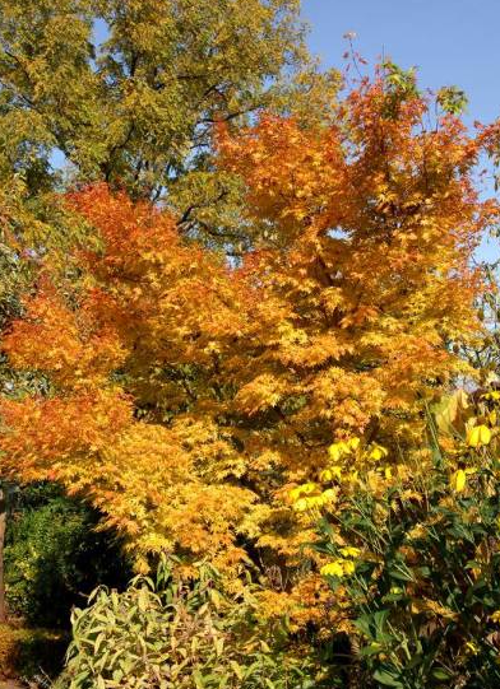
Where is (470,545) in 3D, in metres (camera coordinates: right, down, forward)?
(1.02, 0.94, 3.16)

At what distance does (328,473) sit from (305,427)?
3783mm

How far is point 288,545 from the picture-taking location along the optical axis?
6381 mm

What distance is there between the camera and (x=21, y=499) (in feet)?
50.3

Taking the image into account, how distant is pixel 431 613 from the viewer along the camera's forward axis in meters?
3.27

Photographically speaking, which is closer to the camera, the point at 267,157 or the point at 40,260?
the point at 267,157

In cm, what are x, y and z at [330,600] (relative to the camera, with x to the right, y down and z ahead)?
(57, 180, 477)

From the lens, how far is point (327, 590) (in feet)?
16.0

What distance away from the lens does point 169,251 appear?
7286 mm

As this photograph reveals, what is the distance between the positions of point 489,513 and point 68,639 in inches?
362

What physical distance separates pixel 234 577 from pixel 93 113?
10.8 metres

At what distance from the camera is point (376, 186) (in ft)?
21.0

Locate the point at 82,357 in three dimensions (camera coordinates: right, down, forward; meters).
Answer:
(-1.71, 0.13, 7.03)

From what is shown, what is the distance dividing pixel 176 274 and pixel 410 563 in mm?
4635

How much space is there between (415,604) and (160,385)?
534cm

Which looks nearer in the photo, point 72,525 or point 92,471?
point 92,471

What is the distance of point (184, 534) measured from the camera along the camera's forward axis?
248 inches

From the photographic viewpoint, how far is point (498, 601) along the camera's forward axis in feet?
8.99

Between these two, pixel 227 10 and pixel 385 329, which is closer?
pixel 385 329

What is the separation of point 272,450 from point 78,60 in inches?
439

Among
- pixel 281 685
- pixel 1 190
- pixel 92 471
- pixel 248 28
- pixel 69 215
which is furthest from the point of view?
pixel 248 28

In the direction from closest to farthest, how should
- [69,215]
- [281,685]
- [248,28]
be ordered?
[281,685], [69,215], [248,28]

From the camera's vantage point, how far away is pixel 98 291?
7.96 m
